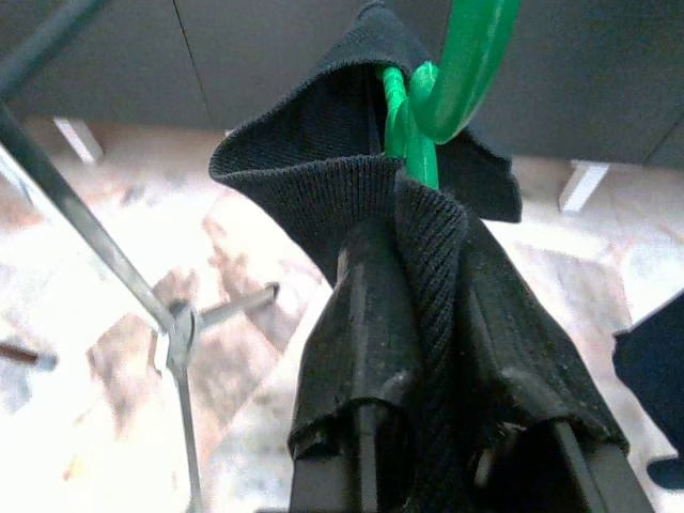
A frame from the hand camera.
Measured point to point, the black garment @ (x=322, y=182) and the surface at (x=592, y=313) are 921 millimetres apart.
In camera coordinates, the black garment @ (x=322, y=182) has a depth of 99 millimetres.
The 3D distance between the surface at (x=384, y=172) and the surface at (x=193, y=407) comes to 768 millimetres.
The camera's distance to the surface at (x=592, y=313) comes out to 856 millimetres.
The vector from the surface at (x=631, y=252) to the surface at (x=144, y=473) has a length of 1046 millimetres.
